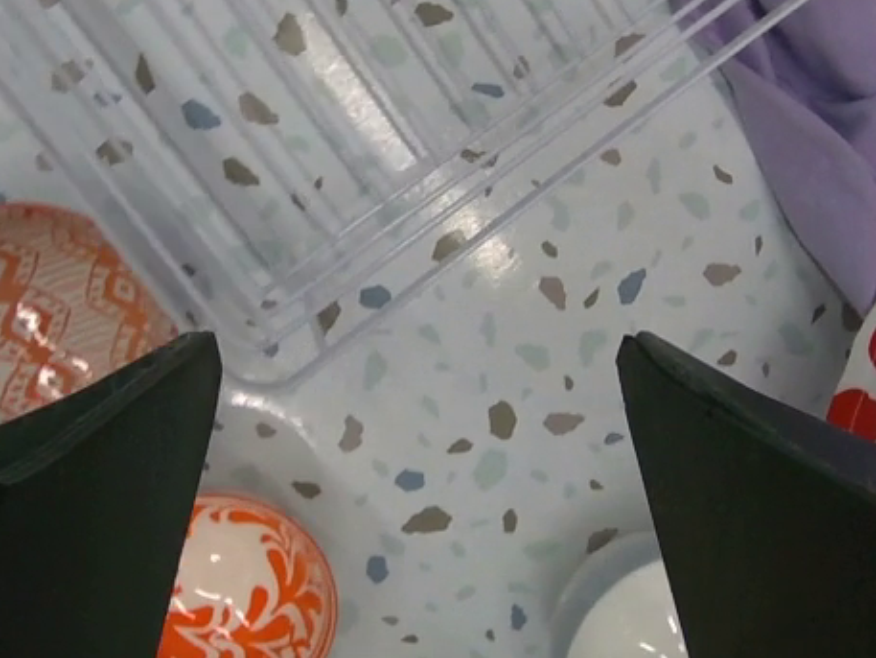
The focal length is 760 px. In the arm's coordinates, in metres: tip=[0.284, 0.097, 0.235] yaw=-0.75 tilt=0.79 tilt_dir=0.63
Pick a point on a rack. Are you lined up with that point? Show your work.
Rack: at (307, 37)
Where the gripper would land if lowered straight down: (331, 240)
Gap right in the image: about -0.010 m
Gap up in the image: about 0.097 m
Image right, in the arm's axes = (cos(yaw), sin(yaw)) = (cos(-0.75), sin(-0.75)) = (0.732, -0.682)
Image up, in the arm's axes = (-sin(yaw), cos(yaw)) = (0.682, 0.732)
Move = gap right * image right + gap up * image up = -0.010 * (0.732, -0.682) + 0.097 * (0.682, 0.732) = (0.059, 0.078) m
Target = tip + move = (0.284, 0.097) + (0.059, 0.078) = (0.343, 0.175) m
Distance to move = sqrt(0.059^2 + 0.078^2) = 0.098 m
Lined up (within 0.02 m)? 0.098 >= 0.02, so no
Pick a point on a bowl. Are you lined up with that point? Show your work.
Bowl: at (10, 305)
Where the gripper would land if lowered straight down: (331, 240)
Gap right in the image: about -0.145 m
Gap up in the image: about -0.025 m
Image right, in the arm's axes = (cos(yaw), sin(yaw)) = (cos(-0.75), sin(-0.75)) = (0.732, -0.682)
Image up, in the arm's axes = (-sin(yaw), cos(yaw)) = (0.682, 0.732)
Move = gap right * image right + gap up * image up = -0.145 * (0.732, -0.682) + (-0.025) * (0.682, 0.732) = (-0.123, 0.081) m
Target = tip + move = (0.284, 0.097) + (-0.123, 0.081) = (0.161, 0.178) m
Distance to move = sqrt((-0.123)^2 + 0.081^2) = 0.147 m
Lined up (within 0.02 m)? 0.147 >= 0.02, so no
